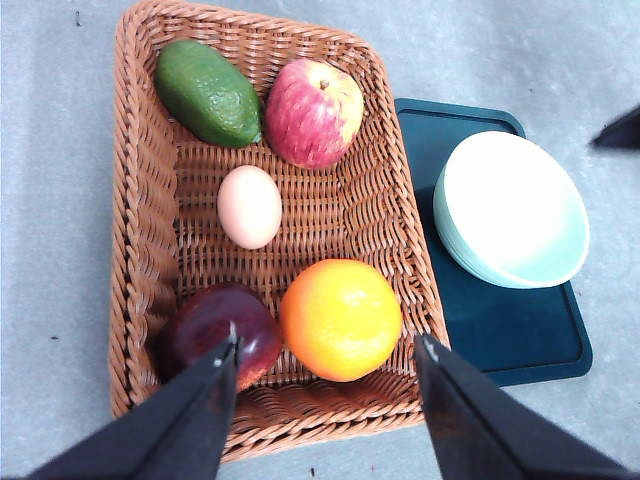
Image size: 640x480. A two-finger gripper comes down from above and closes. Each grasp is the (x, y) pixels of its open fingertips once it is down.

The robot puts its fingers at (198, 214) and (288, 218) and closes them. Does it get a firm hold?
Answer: Yes

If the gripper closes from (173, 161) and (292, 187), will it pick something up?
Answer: No

